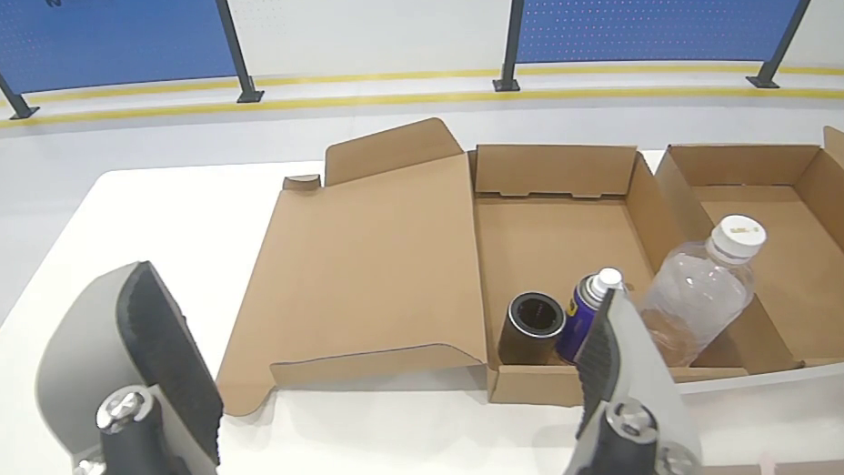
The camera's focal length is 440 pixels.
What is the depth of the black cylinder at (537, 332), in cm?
36.7
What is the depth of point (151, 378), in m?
0.091
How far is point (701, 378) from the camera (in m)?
0.347
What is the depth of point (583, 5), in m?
2.174
